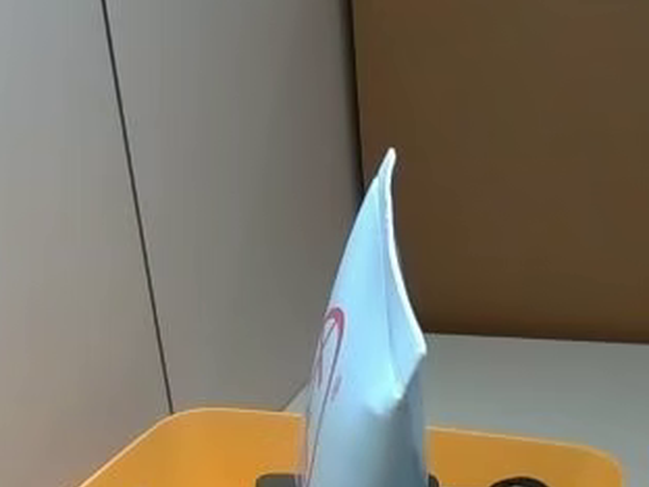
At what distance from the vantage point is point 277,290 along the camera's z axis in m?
0.81

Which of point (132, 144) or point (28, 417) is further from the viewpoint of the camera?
point (132, 144)

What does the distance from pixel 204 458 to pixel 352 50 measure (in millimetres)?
598

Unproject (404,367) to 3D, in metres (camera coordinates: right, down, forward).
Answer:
(0.012, 0.018, 0.121)

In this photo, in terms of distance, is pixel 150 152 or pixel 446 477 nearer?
pixel 446 477

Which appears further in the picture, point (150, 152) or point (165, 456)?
point (150, 152)

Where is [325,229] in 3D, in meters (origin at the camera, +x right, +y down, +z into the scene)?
(0.001, -0.013, 0.935)

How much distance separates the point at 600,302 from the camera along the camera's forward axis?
930 millimetres

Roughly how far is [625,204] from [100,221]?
587 millimetres

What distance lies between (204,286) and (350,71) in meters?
0.42

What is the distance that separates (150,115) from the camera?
0.60m

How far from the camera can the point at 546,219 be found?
934 millimetres

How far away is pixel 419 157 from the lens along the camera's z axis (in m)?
0.98

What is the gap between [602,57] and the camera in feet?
2.85

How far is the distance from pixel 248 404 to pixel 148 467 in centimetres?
23.2

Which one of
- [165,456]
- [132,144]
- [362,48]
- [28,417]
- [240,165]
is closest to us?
[28,417]

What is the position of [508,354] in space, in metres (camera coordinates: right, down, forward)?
(0.209, 0.127, 0.922)

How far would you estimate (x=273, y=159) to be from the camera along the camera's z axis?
0.80 m

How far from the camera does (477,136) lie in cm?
94.3

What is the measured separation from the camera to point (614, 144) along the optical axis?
0.88m

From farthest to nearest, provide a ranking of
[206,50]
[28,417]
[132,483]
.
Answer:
[206,50], [132,483], [28,417]

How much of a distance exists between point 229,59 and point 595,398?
473 mm

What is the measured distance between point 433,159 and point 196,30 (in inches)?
15.29
